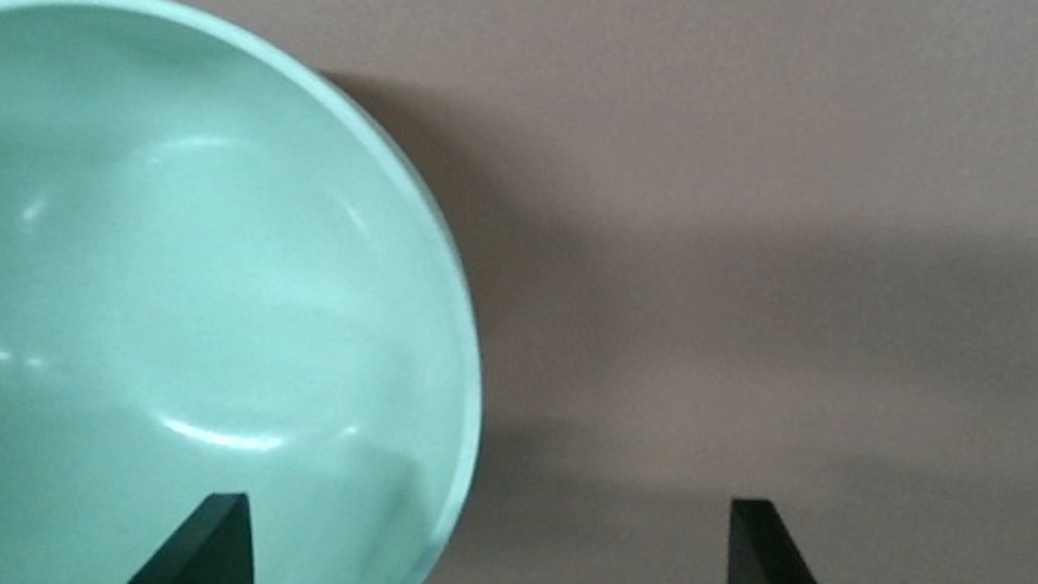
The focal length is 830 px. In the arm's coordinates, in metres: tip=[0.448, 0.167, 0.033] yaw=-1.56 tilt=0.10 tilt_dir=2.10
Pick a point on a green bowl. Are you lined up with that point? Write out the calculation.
Green bowl: at (140, 342)
Spot straight below the gripper: (523, 425)
Error right in the picture ≈ -0.092 m
Error up in the picture ≈ 0.024 m
Picture right, in the arm's axes = (cos(yaw), sin(yaw)) = (cos(-1.56), sin(-1.56)) = (0.011, -1.000)
Picture up, in the arm's axes = (-sin(yaw), cos(yaw)) = (1.000, 0.011)
Move = error right × picture right + error up × picture up = -0.092 × (0.011, -1.000) + 0.024 × (1.000, 0.011) = (0.023, 0.092) m
Target = tip + move = (0.448, 0.167) + (0.023, 0.092) = (0.471, 0.259) m
Length of the move = √(0.023² + 0.092²) = 0.095 m
Lined up (within 0.02 m)? 0.095 ≥ 0.02, so no
